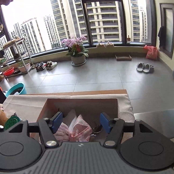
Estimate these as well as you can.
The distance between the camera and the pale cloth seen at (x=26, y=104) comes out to 1.2 feet.
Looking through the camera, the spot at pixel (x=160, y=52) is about 4.7 feet away.
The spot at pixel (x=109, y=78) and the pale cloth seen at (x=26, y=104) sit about 3.7 feet from each other.
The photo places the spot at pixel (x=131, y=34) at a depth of 5.3 feet.
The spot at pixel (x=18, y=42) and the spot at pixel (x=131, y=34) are 7.5 feet apart.
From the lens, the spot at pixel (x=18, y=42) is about 5.2 feet away.
